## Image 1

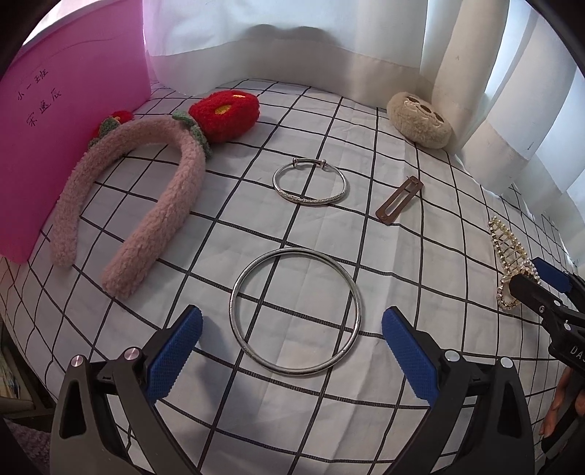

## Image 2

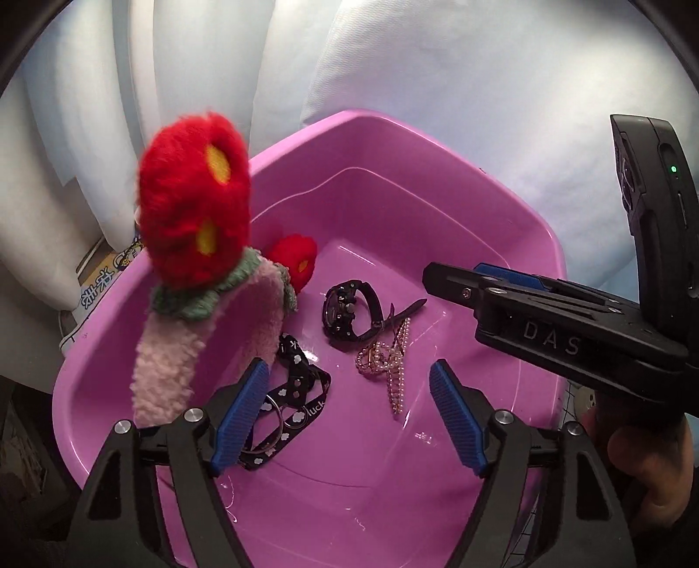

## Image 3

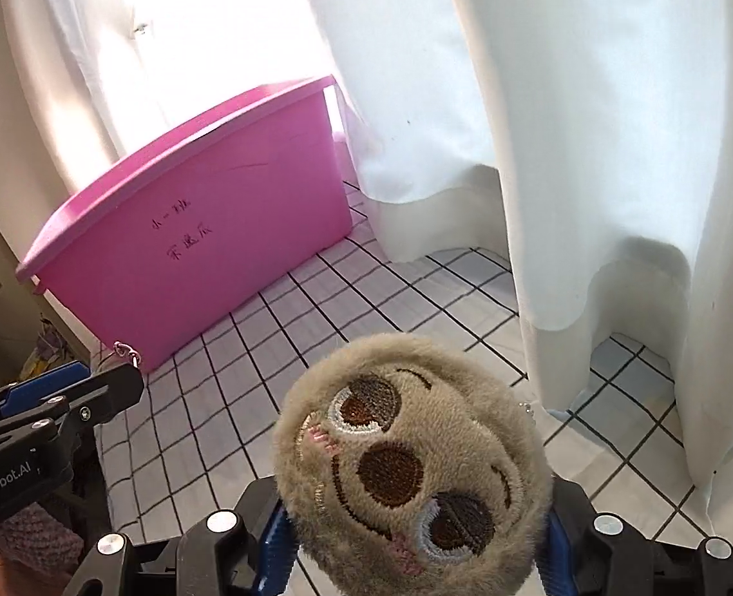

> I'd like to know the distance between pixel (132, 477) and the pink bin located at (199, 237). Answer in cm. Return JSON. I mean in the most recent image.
{"answer_cm": 22.2}
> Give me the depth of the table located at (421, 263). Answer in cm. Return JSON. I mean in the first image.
{"answer_cm": 13.8}
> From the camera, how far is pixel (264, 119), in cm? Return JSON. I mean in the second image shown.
{"answer_cm": 29.8}
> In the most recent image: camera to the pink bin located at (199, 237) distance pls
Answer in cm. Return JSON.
{"answer_cm": 33.5}
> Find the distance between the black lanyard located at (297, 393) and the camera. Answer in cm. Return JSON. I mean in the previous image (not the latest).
{"answer_cm": 25.5}
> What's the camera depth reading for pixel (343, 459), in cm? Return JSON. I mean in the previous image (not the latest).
{"answer_cm": 24.5}
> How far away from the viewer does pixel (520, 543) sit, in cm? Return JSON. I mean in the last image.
{"answer_cm": 6.6}
